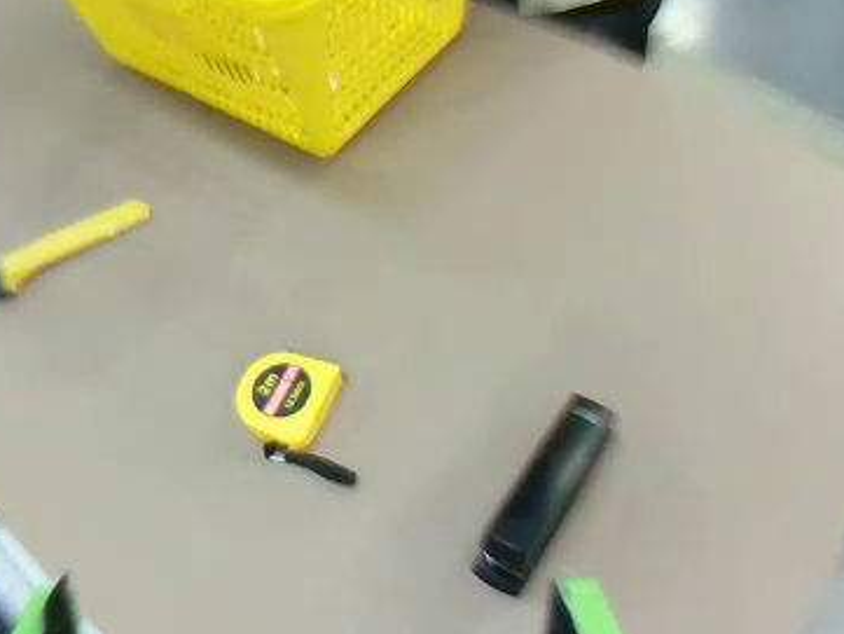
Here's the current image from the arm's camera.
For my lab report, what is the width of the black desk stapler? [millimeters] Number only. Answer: 35
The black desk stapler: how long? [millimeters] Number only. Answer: 121
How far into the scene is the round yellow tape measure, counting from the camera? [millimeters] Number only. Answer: 530
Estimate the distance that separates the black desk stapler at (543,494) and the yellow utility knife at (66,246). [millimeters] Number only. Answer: 409
